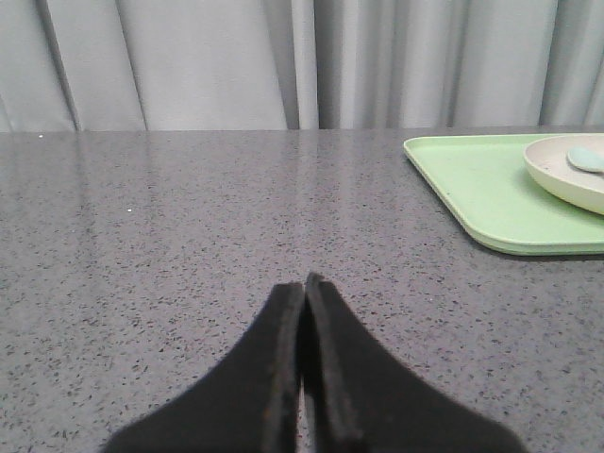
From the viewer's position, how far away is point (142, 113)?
62.7 centimetres

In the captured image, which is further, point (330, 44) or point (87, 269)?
point (330, 44)

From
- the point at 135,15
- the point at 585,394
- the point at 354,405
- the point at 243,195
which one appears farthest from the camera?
the point at 135,15

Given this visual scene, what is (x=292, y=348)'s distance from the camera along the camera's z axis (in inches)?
3.23

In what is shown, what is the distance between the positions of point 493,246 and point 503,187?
13.0 cm

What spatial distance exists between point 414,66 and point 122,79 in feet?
1.25

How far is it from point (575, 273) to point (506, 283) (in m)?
0.05

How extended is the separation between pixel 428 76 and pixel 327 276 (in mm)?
419

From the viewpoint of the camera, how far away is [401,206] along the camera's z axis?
39.2 cm

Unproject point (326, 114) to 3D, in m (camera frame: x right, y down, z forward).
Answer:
(0.032, -0.127, 0.645)

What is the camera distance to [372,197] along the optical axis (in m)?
0.41

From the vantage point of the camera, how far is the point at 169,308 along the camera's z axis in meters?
0.26

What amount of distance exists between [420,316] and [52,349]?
0.19m

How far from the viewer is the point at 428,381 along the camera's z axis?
0.685ft

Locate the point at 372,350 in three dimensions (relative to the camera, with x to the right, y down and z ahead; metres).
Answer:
(0.012, 0.025, 0.079)

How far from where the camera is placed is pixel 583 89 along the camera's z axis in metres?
0.63

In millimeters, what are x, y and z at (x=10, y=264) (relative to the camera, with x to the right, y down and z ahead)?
(-195, 39, 311)

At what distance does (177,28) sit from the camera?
581 mm

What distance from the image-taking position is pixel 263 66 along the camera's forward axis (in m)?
0.60

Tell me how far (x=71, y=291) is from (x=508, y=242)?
0.28m

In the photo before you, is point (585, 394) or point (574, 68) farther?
point (574, 68)

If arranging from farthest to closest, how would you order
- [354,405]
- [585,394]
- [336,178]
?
[336,178]
[585,394]
[354,405]

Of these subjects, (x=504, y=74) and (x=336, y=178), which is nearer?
(x=336, y=178)
